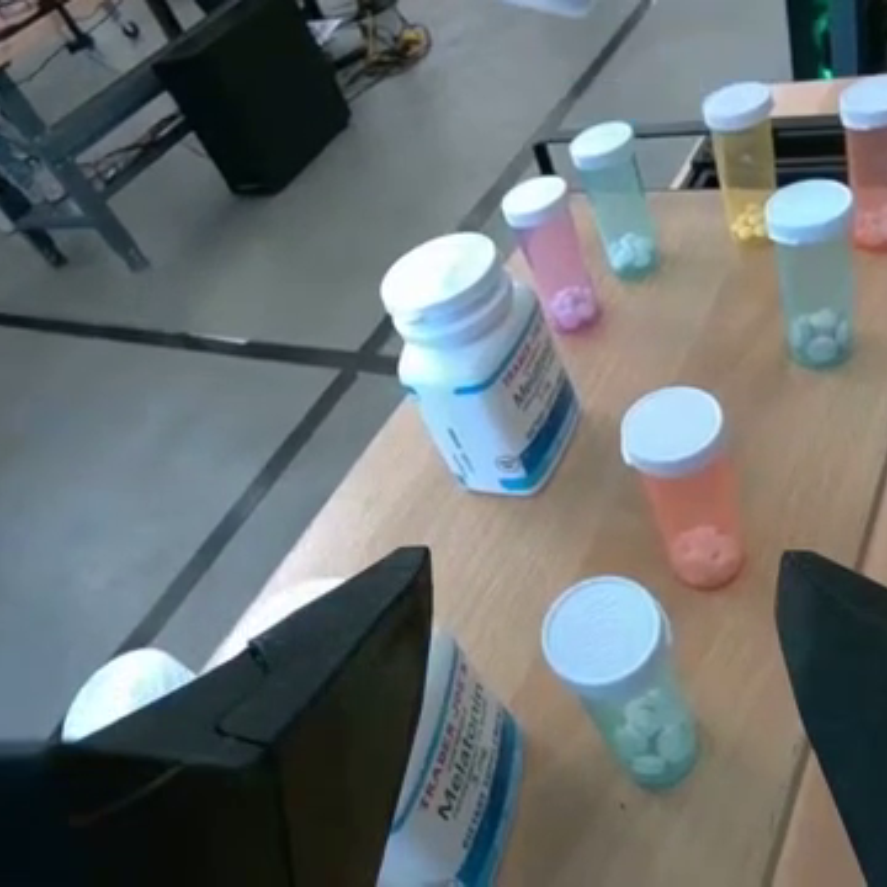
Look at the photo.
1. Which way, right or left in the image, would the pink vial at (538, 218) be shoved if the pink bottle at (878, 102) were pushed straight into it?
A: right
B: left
B
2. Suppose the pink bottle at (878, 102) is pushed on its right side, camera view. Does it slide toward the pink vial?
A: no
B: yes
B
